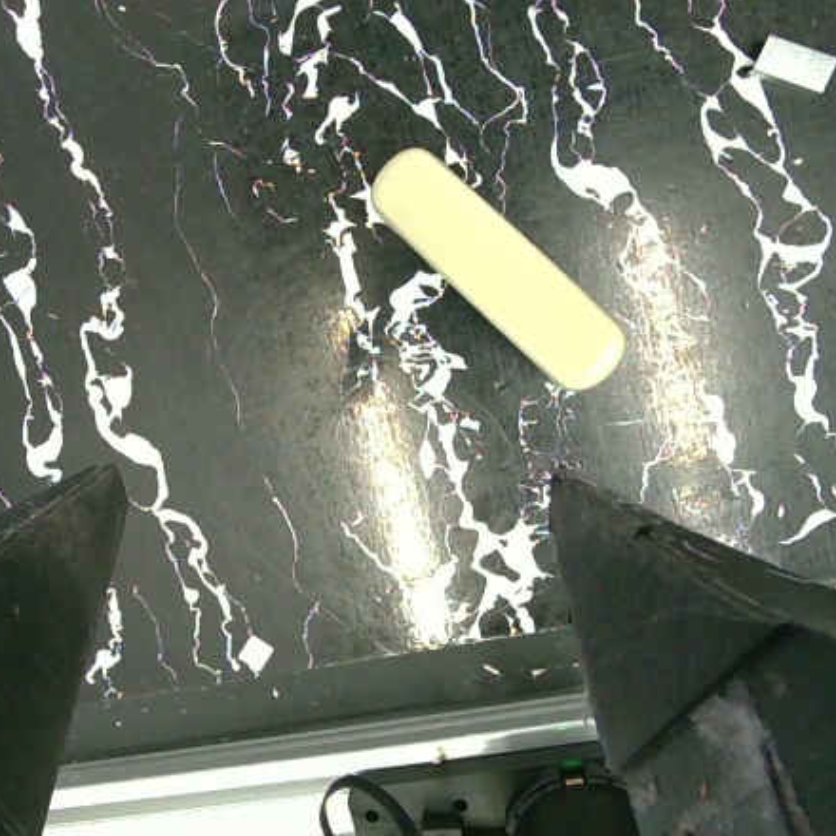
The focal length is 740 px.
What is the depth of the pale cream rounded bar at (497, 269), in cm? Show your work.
Actual span ≈ 10.4 cm
Edge pixels: (386, 164), (609, 374)
Span in the image = √((609 - 386)² + (374 - 164)²) = 306 px
Depth = focal length · actual span / span in the image = 740 · 10.4 / 306 = 25.2 cm
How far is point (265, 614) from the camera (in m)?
0.333
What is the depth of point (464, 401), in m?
0.303
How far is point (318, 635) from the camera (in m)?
0.330
